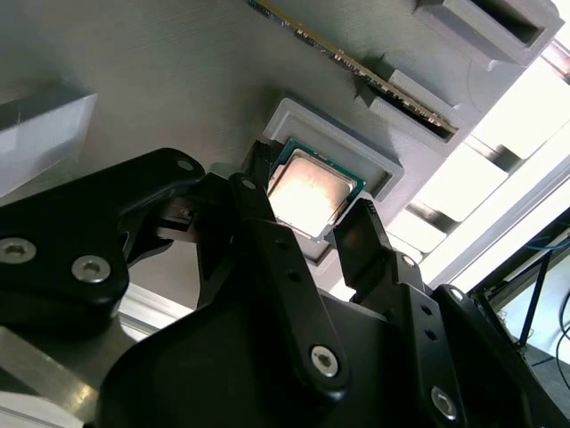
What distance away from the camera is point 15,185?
0.408 feet

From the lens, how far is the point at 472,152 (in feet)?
0.507

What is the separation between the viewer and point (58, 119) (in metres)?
0.129

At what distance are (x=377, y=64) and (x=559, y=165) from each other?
0.322ft

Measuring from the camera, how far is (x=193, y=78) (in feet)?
0.454

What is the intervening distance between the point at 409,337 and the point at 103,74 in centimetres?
14.4

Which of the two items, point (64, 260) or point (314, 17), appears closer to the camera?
point (64, 260)

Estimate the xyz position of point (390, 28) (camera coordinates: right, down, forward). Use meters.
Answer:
(0.038, -0.066, 0.126)

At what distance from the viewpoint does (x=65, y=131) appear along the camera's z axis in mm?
139

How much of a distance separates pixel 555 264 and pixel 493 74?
117.0 centimetres

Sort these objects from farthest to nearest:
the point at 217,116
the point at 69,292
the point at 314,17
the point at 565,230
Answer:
the point at 565,230, the point at 217,116, the point at 314,17, the point at 69,292

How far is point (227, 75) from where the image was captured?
137 mm

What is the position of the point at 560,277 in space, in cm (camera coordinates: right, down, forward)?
(83.7, 19.7, 105.5)

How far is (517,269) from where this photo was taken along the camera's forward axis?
0.935 meters

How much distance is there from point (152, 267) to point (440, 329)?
149 mm

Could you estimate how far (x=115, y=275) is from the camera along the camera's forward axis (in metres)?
0.067

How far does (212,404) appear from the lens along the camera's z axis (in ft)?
0.182

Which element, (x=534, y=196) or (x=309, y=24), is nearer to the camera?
(x=309, y=24)

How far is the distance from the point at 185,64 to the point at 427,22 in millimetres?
91

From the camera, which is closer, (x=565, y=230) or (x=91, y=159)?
(x=91, y=159)

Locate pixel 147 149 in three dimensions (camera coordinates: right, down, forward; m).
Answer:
(-0.060, -0.028, 0.155)

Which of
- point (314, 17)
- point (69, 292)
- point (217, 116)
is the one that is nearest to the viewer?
point (69, 292)

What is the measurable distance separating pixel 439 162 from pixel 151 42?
0.414 feet
